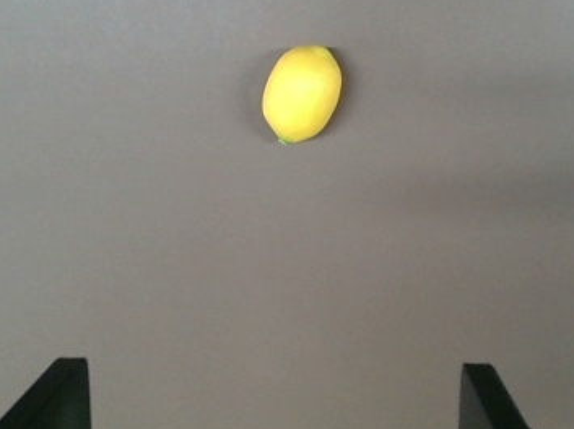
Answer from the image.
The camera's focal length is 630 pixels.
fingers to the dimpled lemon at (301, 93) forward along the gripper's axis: 36.2 cm
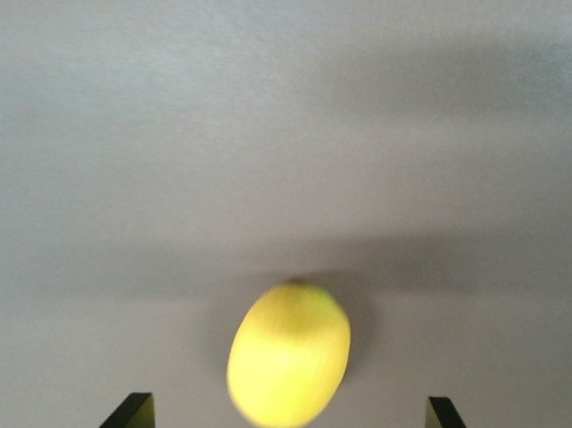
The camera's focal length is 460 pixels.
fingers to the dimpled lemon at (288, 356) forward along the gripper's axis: 6.6 cm
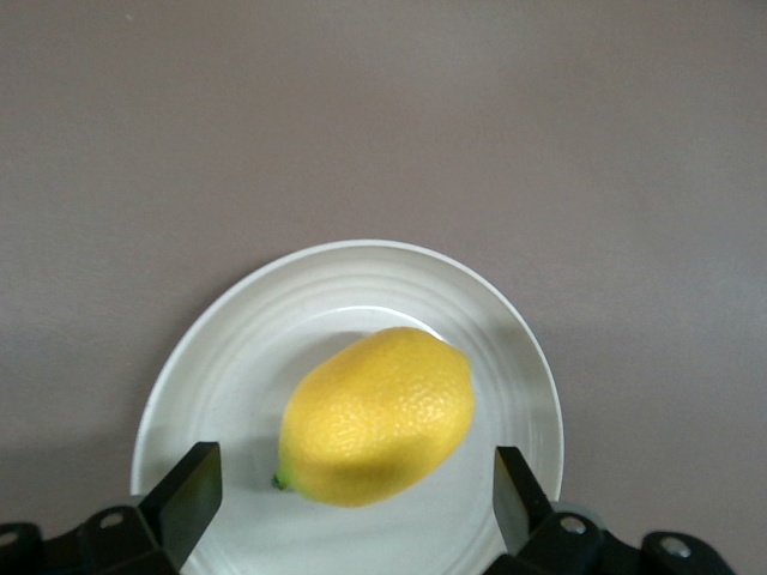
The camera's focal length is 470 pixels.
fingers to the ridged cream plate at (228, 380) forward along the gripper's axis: 3.7 cm
